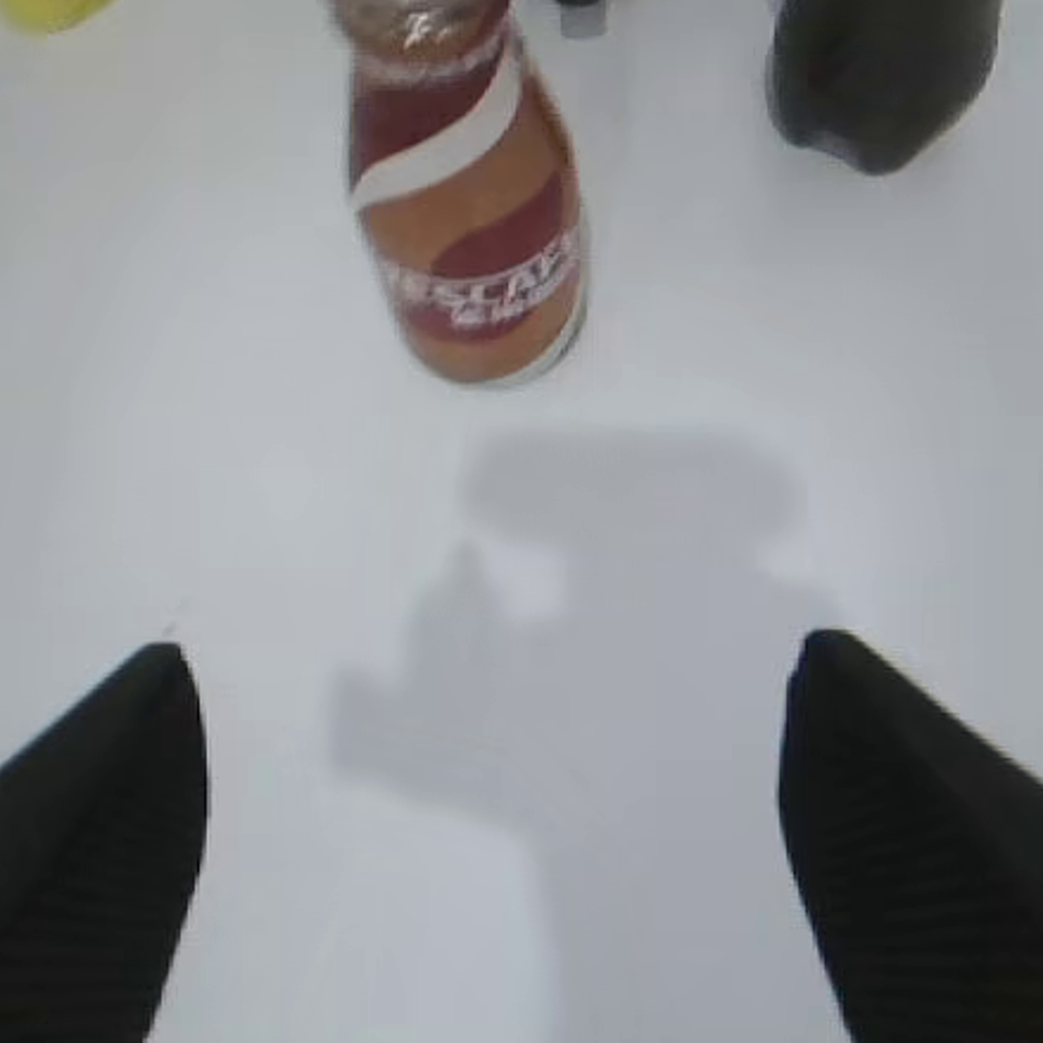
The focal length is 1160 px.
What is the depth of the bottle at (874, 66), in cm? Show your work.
Real size: about 6.1 cm
Endpoints: (770, 66), (991, 66)
Size in pixels = 991 - 770 = 221 px
Depth = focal length * real size / size in pixels = 1160 * 6.1 / 221 = 32.0 cm
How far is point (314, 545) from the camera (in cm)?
33.1
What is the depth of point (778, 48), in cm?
34.9
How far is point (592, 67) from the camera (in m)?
0.383
